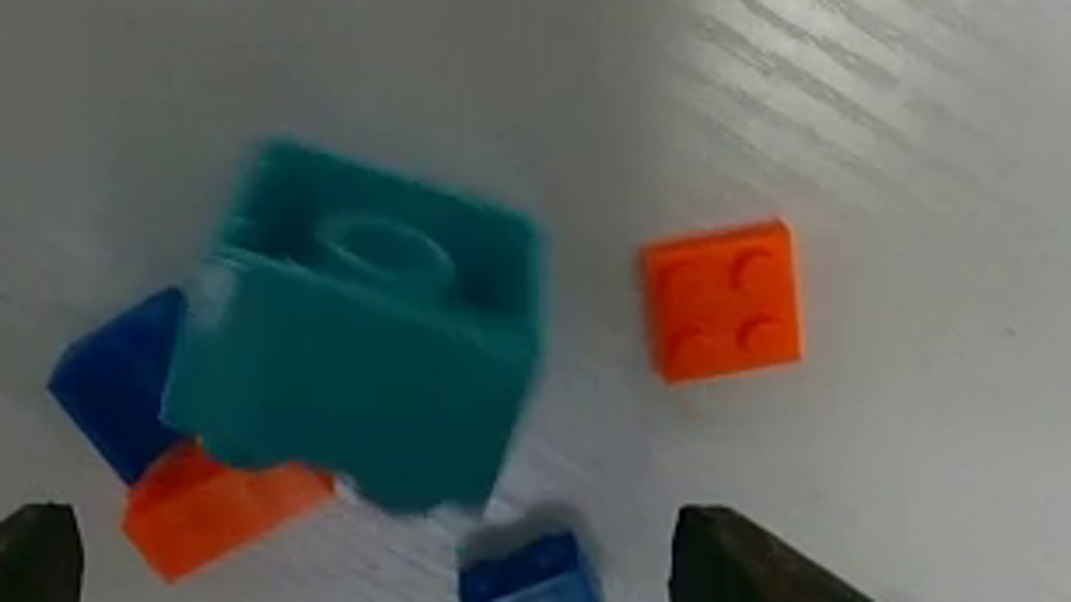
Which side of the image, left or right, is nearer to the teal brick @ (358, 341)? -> Left
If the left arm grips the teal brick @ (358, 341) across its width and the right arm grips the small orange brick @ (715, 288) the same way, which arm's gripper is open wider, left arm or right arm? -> Left arm
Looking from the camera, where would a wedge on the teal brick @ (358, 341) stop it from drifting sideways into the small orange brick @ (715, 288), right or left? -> Right
